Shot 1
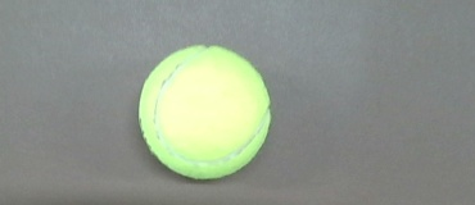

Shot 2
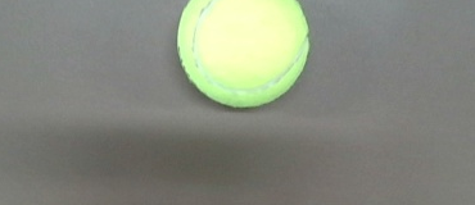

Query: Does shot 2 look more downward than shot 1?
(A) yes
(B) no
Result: A
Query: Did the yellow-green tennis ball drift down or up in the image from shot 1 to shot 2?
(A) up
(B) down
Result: A
